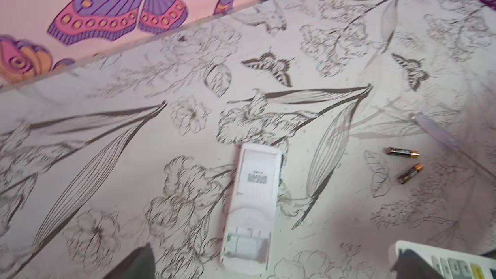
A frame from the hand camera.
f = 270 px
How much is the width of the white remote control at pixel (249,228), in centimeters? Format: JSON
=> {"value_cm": 5.5}
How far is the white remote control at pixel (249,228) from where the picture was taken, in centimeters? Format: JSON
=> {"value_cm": 30.0}
